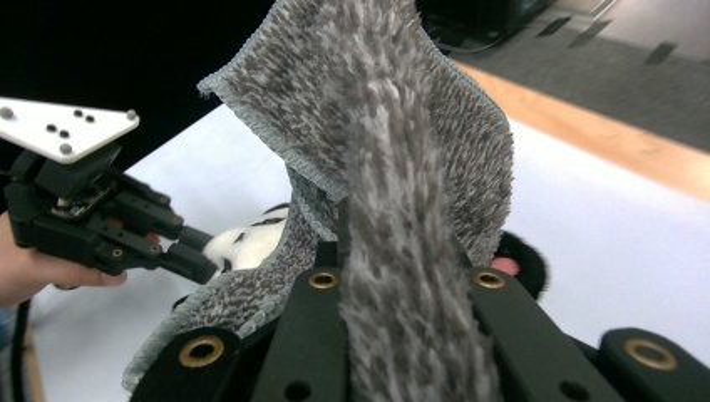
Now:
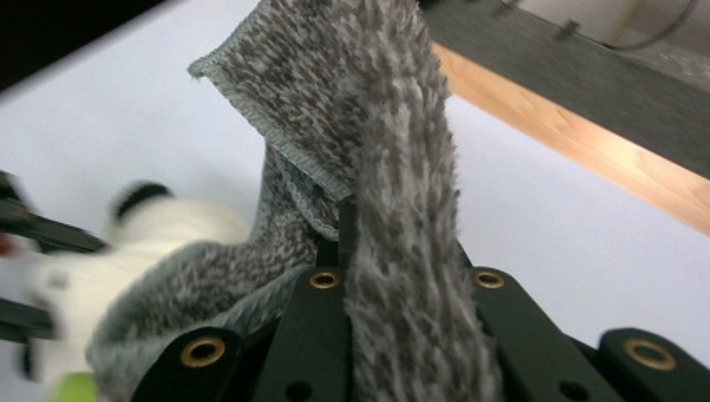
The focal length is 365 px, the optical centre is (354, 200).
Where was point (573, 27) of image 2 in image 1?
[670, 49]
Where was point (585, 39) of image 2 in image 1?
[683, 60]
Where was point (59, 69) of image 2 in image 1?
[190, 126]
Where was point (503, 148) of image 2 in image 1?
[580, 175]
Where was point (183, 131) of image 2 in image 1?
[283, 170]
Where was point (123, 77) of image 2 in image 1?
[236, 129]
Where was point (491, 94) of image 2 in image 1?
[566, 125]
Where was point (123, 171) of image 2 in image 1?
[236, 205]
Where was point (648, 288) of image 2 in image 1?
out of view
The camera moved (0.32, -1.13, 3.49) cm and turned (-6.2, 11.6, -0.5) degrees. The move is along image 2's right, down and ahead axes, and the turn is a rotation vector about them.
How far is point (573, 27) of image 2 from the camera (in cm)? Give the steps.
In image 1: (670, 49)
Lens distortion: small
Without the rotation = (670, 49) rotated by (6.2, -11.6, 0.5) degrees = (571, 28)
Disparity in x = 571 - 573 = -2 px, too small to triangulate
Depth ~ 135.0 cm
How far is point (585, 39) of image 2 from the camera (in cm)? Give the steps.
In image 1: (683, 60)
Lens distortion: small
Without the rotation = (683, 60) rotated by (6.2, -11.6, 0.5) degrees = (580, 39)
Disparity in x = 580 - 585 = -5 px, too small to triangulate
Depth ~ 130.7 cm
